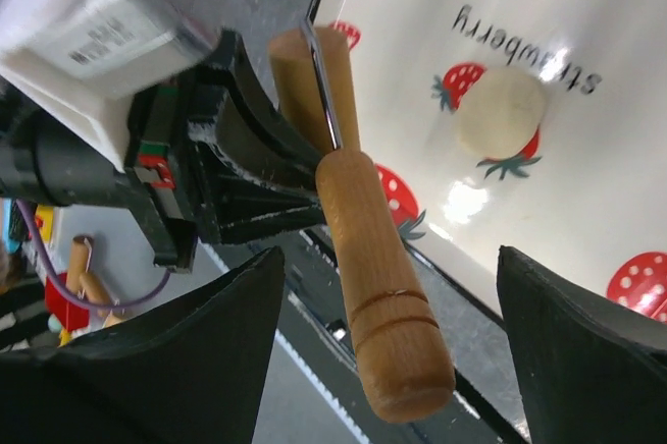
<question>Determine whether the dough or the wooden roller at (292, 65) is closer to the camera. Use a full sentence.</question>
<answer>The dough and the wooden roller at (292, 65) differ in depth, and the closer of them is the wooden roller.</answer>
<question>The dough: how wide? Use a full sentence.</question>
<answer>To grasp the dough, the gripper must open about 5.6 cm.</answer>
